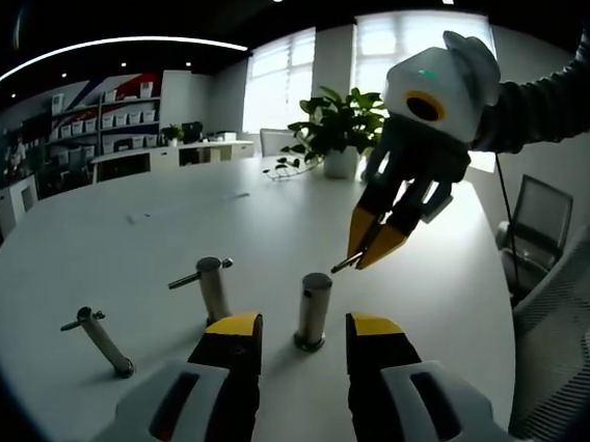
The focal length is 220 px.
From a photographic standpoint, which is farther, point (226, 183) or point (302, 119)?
point (302, 119)

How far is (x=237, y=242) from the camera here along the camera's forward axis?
0.312 metres

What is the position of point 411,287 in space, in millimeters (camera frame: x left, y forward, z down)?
(-139, 229, 80)

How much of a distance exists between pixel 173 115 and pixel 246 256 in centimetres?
534.3

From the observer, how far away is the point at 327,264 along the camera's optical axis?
0.274 metres

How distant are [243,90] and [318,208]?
4526 mm

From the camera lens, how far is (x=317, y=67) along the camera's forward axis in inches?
99.11

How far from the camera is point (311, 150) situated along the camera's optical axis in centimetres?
74.4

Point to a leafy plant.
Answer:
[343,132]

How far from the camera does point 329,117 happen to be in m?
0.735

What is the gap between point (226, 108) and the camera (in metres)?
4.419

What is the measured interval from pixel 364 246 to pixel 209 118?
19.085 ft

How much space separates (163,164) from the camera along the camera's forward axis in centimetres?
229.2

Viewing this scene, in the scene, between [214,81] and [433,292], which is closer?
[433,292]

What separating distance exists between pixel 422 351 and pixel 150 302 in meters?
0.261

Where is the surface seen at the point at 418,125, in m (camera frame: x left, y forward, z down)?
(-0.089, 0.130, -0.069)

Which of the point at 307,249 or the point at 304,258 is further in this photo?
the point at 307,249

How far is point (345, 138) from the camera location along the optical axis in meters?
0.697
